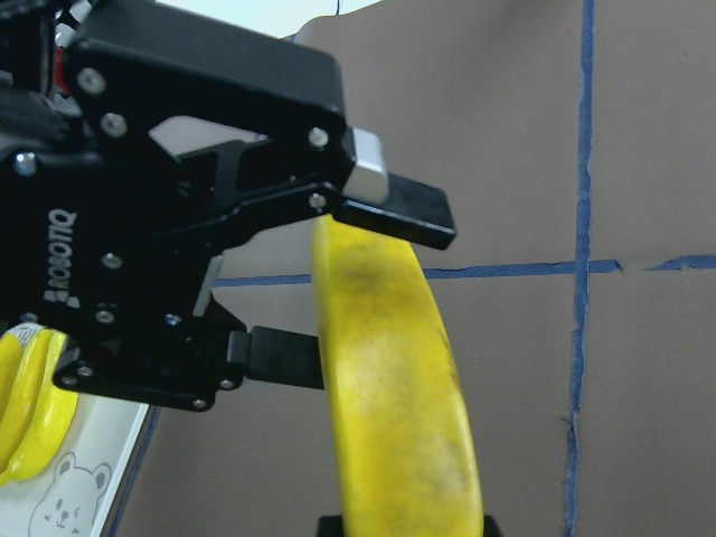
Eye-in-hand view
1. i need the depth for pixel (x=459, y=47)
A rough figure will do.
Pixel (x=459, y=47) has a depth from the camera of 55 cm.
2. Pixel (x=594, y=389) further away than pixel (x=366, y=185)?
yep
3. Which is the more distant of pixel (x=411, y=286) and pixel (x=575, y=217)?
Checking pixel (x=411, y=286) against pixel (x=575, y=217), the farther from the camera turns out to be pixel (x=575, y=217).
